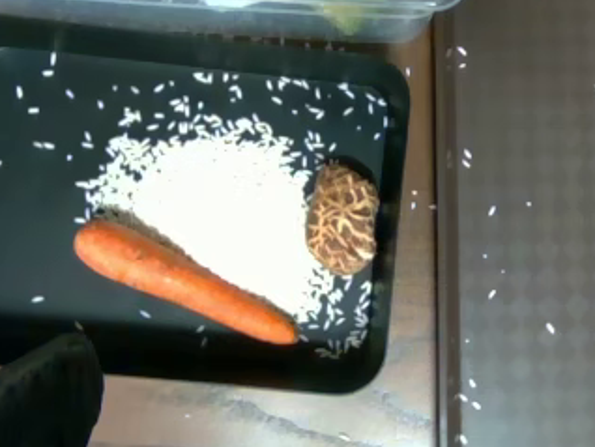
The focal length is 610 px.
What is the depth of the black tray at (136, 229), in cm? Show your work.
Real size ≈ 19.8 cm
Opposite edges: (123, 372), (155, 37)
Apparent size = √((155 − 123)² + (372 − 37)²) = 337 px
Depth = focal length × real size ÷ apparent size = 610 × 19.8 ÷ 337 = 35.8 cm
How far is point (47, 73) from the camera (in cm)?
36.8
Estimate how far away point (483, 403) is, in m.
0.36
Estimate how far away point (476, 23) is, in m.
0.39
